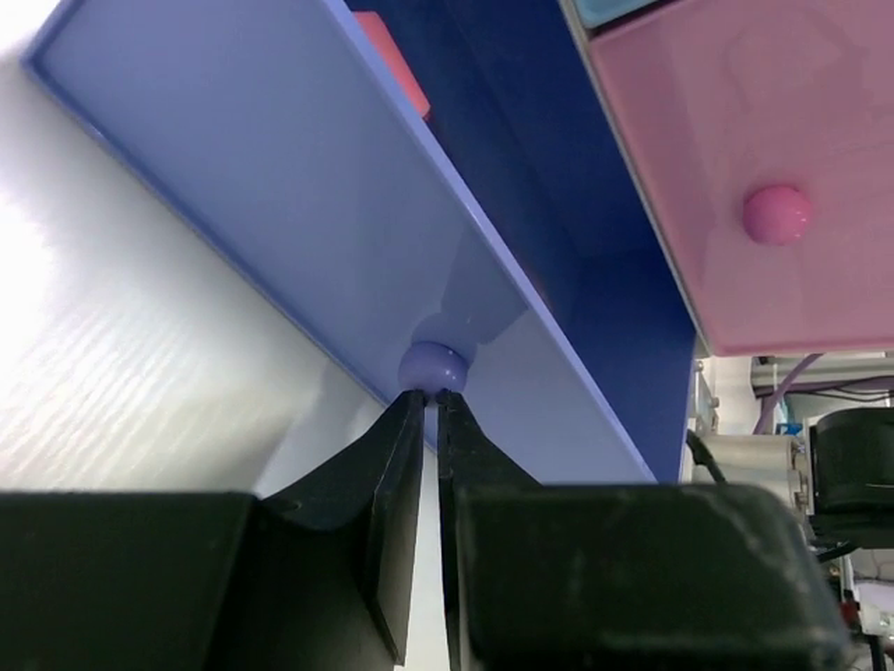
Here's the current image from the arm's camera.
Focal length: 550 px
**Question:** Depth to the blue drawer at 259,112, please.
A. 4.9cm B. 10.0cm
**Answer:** B.

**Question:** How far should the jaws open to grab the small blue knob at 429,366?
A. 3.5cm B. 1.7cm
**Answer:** B.

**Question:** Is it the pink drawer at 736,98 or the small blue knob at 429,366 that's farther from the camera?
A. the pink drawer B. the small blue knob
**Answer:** A.

